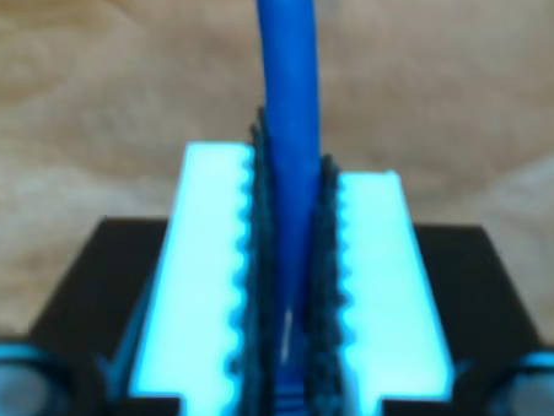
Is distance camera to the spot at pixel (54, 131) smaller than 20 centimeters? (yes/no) No
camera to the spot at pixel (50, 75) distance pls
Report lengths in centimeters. 33.5
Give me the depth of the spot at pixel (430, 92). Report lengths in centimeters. 32.8
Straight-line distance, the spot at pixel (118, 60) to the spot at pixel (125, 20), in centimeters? 1.9
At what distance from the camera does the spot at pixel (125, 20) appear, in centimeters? 32.0
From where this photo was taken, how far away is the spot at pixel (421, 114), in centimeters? 33.3
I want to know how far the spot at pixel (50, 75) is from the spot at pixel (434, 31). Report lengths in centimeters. 16.8
